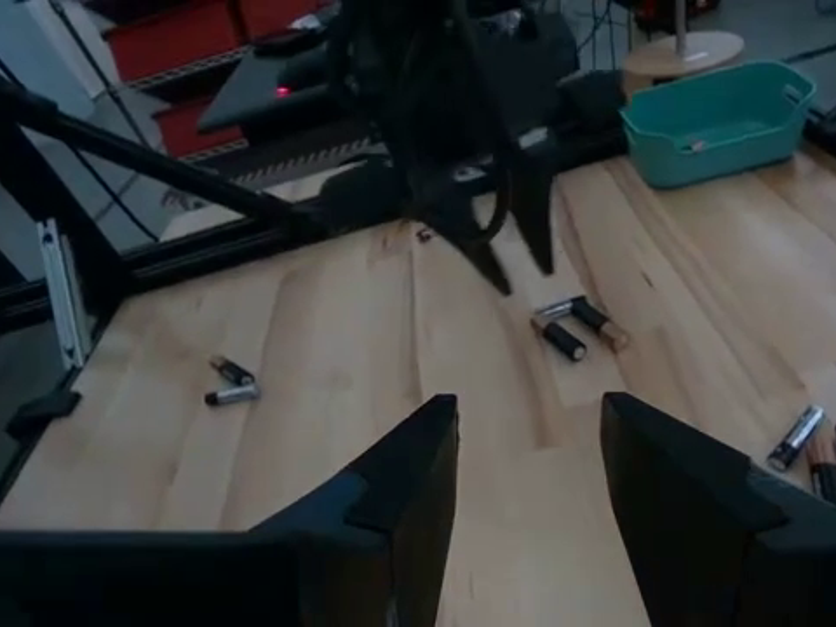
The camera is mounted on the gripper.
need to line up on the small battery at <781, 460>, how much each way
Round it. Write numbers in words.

Right: fifteen centimetres / down: twelve centimetres.

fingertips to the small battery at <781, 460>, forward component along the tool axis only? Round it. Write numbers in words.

Fifteen centimetres.

